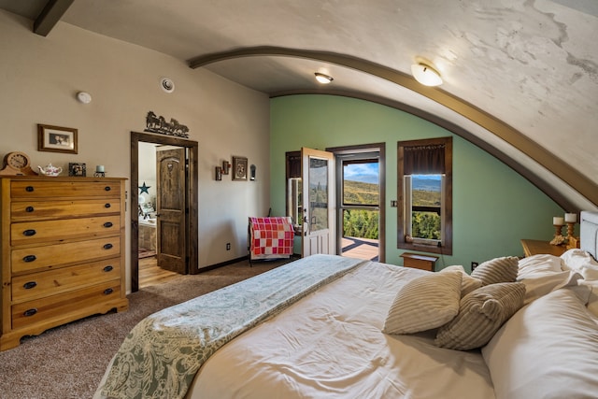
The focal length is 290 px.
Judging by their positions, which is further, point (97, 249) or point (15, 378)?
point (97, 249)

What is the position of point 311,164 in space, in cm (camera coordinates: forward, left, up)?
(437, -19, 53)

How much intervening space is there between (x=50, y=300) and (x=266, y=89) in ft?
13.9

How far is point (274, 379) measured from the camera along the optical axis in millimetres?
1001

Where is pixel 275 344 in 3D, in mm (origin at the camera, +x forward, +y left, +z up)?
(1237, 103, -624)

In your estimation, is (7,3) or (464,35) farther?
(7,3)

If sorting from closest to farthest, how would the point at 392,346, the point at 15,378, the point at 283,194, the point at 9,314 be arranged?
the point at 392,346 → the point at 15,378 → the point at 9,314 → the point at 283,194

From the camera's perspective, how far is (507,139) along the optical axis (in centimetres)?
238

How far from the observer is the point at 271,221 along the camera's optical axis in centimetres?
487

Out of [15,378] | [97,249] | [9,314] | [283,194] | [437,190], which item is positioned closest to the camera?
[15,378]

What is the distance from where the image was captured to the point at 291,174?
17.4 ft

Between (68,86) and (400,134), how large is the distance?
4.09 m

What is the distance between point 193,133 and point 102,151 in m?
1.26

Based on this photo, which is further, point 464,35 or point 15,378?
point 15,378

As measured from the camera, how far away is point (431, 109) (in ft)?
11.3

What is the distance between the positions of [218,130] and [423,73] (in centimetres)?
333

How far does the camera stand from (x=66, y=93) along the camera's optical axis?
3010 millimetres

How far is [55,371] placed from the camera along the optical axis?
204 cm

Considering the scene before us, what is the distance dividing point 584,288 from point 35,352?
141 inches

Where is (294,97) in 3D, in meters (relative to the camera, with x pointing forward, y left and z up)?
(5.26, 0.08, 1.86)

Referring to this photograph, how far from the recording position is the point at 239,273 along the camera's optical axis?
4.36 meters

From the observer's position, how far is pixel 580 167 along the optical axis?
6.15 feet

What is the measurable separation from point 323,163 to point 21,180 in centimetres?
356
